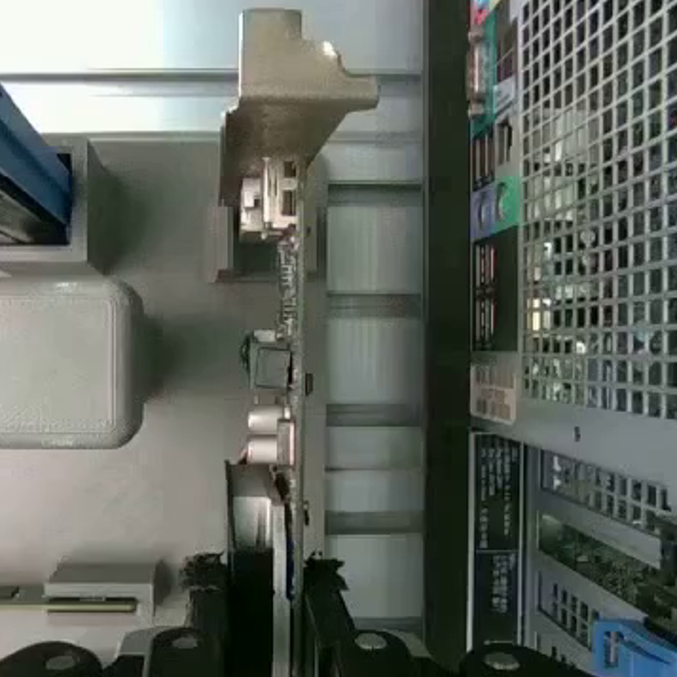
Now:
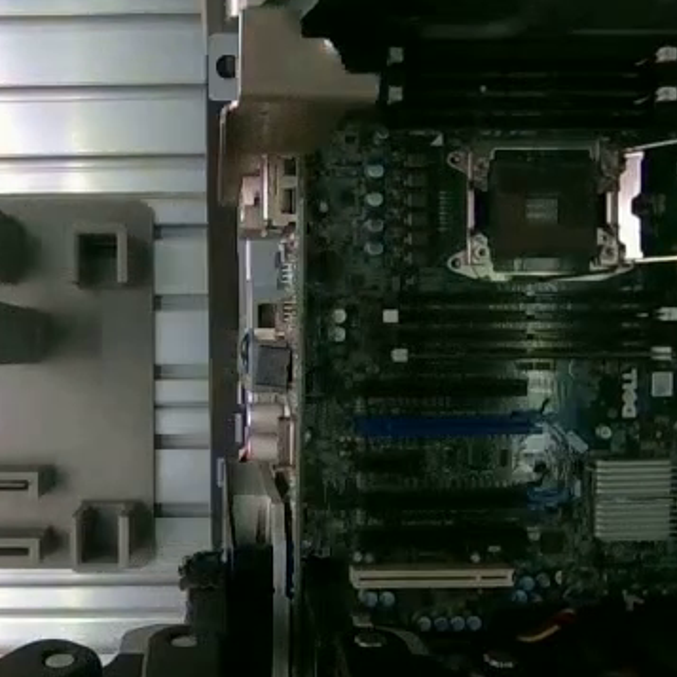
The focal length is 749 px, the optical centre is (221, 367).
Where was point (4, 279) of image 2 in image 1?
[97, 267]
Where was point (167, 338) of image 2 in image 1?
[346, 362]
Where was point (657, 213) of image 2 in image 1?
out of view
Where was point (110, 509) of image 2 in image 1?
hidden
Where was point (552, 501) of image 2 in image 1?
out of view
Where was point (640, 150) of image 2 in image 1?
out of view
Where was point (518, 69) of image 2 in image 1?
out of view
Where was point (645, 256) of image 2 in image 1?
out of view
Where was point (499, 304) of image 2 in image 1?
out of view
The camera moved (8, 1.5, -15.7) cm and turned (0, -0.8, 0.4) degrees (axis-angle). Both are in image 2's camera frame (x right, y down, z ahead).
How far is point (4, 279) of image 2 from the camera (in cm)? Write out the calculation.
Match in image 1: (97, 267)
Lens distortion: small
Corrected for the turn = (97, 267) rotated by (0, 0.8, -0.4) degrees = (107, 268)
Disparity in x = 107 - 4 = 103 px
Pixels from centre = 107 - 221 = -114 px
Depth = (focal length * move right - pixels from centre * move ahead) / disparity = (749 * 8 - (-114) * (-15.7)) / 103 = (5992 - 1789.8) / 103 = 4202.2 / 103 = 40.8 cm
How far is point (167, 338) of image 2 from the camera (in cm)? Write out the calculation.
Match in image 1: (346, 362)
Lens distortion: small
Corrected for the turn = (346, 362) rotated by (0, 0.8, -0.4) degrees = (357, 361)
Disparity in x = 357 - 167 = 190 px
Pixels from centre = 357 - 221 = 136 px
Depth = (focal length * move right - pixels from centre * move ahead) / disparity = (749 * 8 - 136 * (-15.7)) / 190 = (5992 - (-2135.2)) / 190 = 8127.2 / 190 = 42.8 cm
